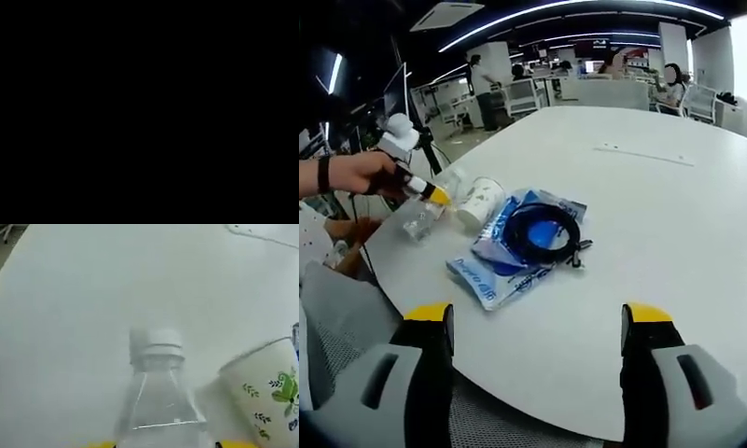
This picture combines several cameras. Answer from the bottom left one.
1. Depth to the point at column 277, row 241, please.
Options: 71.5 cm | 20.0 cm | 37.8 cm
37.8 cm
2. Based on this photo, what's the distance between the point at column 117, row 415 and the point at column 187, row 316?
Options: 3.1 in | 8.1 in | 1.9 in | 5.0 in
5.0 in
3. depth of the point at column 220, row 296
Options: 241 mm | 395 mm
241 mm
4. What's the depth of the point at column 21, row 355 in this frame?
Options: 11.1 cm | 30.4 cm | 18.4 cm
18.4 cm
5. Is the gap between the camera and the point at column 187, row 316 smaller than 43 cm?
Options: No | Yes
Yes
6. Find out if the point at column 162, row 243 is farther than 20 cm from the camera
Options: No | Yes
Yes
